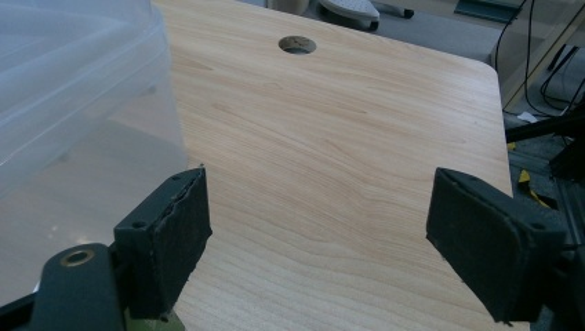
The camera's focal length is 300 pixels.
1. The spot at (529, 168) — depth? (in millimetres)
~1109 mm.
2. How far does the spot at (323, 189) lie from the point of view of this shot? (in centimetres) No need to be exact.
~24 cm.
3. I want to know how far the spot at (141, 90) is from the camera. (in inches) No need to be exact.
~6 in.
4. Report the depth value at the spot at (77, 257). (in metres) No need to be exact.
~0.06 m.
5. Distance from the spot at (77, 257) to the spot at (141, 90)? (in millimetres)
~121 mm.
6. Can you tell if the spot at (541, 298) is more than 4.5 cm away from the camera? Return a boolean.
True
